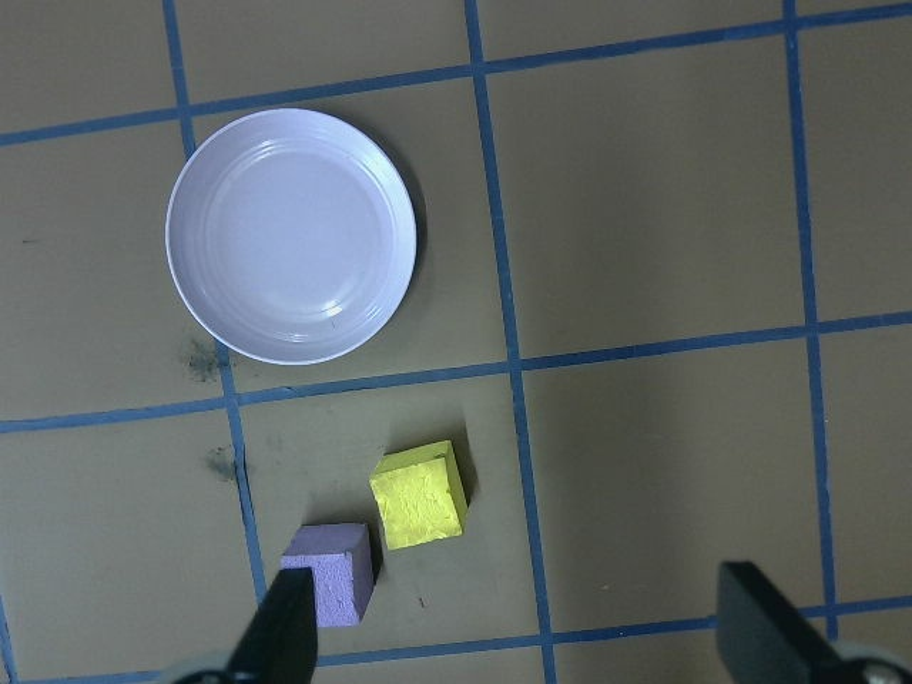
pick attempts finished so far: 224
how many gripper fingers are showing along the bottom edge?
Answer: there are two gripper fingers showing.
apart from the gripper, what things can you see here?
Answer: there's a white plate, a yellow block and a purple block on a tan surface with blue grid lines.
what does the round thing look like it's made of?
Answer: smooth plastic, by the look of it
How much distance separates the camera from the lavender plate @ (x=291, y=237)? I need it in inches. Number only.
Answer: 21.2
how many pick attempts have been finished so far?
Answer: 224 pick attempts have been finished so far.
How far is it from the purple block @ (x=332, y=573) over to the yellow block @ (x=419, y=498)? I need it in inches. Number only.
Answer: 3.5
